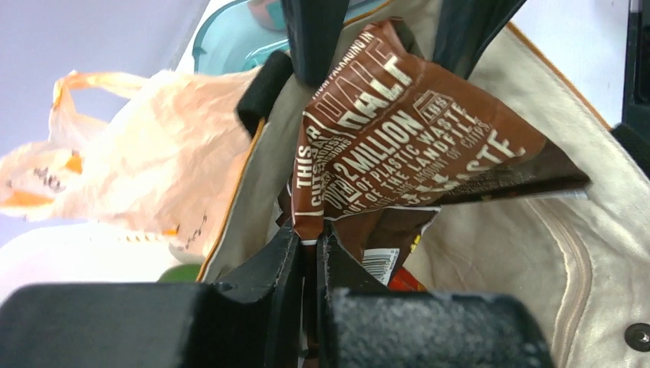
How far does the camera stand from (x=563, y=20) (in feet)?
1.528

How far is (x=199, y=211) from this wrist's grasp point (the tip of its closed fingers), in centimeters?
13.0

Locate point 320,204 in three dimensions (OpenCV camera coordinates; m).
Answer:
(-0.001, 0.005, 0.113)

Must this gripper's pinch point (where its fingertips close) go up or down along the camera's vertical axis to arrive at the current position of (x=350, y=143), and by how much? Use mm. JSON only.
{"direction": "up", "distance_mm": 31}

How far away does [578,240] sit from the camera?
0.195 m

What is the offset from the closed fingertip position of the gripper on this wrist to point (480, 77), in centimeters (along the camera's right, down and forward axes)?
(8.4, -7.2, 1.5)

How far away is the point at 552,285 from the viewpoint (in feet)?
0.709

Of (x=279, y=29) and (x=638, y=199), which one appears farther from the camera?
(x=279, y=29)

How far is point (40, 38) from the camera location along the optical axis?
454 millimetres

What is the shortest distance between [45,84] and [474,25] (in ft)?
1.937

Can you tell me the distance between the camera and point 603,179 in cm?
16.1

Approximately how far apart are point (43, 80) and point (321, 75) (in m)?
0.530

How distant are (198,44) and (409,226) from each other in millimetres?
498

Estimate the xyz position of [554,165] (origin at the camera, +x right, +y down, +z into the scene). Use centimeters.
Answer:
(8.9, -0.9, 12.7)

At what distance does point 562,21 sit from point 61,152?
629mm

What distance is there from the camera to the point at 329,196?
4.98 inches

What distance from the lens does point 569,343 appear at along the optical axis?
18.7 centimetres

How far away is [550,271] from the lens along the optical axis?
0.717ft

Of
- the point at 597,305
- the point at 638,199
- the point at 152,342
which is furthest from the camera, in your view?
the point at 597,305

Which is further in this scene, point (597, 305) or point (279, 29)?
point (279, 29)

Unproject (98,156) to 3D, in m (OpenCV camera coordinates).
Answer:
(-0.127, -0.018, 0.185)

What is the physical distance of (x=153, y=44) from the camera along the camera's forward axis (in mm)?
619

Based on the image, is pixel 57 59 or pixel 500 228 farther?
pixel 57 59

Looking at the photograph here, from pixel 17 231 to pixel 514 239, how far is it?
630 millimetres

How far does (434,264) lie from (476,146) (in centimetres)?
27.8

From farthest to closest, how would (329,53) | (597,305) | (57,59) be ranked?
(57,59) > (597,305) > (329,53)

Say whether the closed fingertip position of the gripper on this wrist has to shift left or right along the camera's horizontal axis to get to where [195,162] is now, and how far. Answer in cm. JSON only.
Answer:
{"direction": "left", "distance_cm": 7.4}
